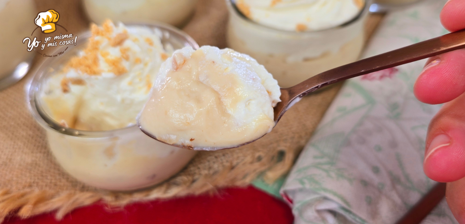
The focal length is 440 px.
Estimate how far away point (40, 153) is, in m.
0.24
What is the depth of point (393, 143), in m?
0.23
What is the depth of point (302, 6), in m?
0.24
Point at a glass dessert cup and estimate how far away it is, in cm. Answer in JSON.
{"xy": [112, 145], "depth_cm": 20.0}
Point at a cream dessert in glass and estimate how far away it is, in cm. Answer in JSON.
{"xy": [107, 106], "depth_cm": 21.5}
